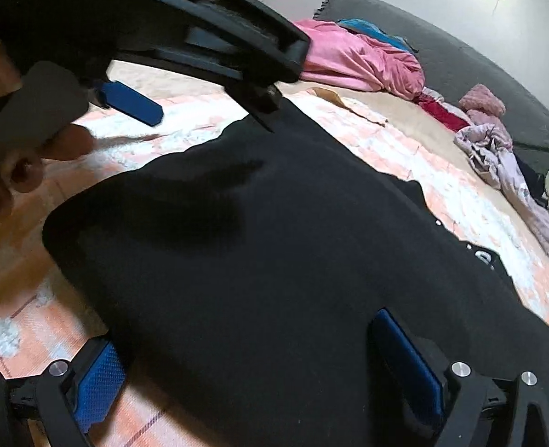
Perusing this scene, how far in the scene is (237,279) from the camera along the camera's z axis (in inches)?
4.18

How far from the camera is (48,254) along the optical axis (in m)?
0.105

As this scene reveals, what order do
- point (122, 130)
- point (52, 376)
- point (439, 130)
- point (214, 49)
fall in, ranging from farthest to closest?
1. point (439, 130)
2. point (122, 130)
3. point (214, 49)
4. point (52, 376)

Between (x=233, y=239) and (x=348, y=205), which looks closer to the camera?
(x=233, y=239)

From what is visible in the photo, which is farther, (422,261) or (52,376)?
(422,261)

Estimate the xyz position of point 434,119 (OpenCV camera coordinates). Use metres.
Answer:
(0.833, -0.539, 1.219)

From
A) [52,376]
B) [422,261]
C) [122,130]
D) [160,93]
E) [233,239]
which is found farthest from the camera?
[160,93]

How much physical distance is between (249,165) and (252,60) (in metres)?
0.077

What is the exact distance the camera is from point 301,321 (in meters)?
0.103

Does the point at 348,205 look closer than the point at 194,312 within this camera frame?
No

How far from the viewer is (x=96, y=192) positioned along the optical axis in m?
0.109

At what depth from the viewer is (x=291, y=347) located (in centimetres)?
9.5

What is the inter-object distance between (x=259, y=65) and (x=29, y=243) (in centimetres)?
13.8

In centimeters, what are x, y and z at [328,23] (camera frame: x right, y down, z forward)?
(29.9, -107.0, 121.8)

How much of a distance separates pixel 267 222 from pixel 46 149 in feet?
0.348

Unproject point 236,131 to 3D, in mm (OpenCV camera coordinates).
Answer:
(-26, -63, 186)

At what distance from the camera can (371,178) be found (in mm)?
190

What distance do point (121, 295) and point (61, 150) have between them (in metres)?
0.068

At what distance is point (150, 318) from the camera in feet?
0.277

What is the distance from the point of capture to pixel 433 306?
0.132m

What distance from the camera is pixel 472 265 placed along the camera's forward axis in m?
0.179

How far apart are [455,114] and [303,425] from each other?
5.716 ft

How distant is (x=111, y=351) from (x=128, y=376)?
0.017 m
